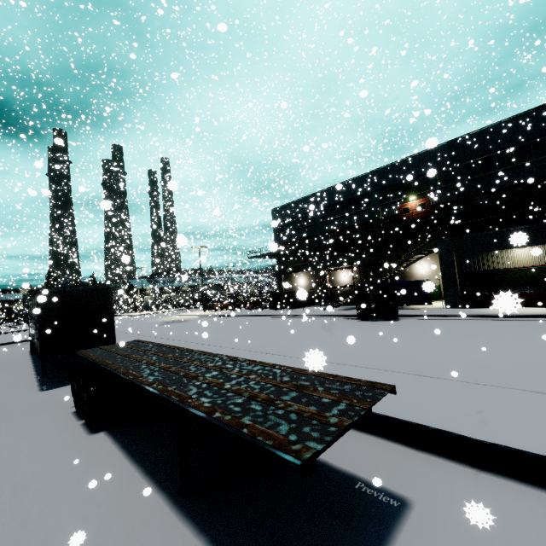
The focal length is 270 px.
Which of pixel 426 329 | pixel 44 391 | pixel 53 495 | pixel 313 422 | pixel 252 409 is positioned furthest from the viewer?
pixel 426 329

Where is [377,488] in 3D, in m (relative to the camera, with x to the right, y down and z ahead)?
(1.56, 3.21, 4.06)

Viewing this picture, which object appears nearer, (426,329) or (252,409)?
(252,409)

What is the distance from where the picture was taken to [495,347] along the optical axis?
9.88 metres

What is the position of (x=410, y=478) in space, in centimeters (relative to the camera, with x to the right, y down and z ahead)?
(212, 316, 421)

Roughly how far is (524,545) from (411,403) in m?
2.68

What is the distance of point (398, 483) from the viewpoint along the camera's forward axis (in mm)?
4133

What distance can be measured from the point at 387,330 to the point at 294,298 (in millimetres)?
14816

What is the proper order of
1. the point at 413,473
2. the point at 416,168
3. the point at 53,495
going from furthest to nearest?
the point at 416,168
the point at 53,495
the point at 413,473

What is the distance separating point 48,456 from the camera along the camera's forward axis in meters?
5.78

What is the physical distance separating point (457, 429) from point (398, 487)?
143 cm

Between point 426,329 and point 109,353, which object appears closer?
point 109,353

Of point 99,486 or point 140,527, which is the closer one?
point 140,527

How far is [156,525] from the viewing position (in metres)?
3.79

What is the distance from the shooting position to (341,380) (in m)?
4.20

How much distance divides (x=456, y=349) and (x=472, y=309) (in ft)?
32.9

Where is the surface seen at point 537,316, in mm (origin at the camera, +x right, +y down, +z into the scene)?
(13518, 2249, 13977)

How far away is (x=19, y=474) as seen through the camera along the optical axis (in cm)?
515

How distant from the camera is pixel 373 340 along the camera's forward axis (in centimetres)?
1284

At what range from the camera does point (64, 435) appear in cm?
677

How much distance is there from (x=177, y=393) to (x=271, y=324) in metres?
17.9

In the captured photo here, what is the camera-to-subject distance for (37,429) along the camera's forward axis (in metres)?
7.27

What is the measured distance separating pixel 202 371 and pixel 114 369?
237cm
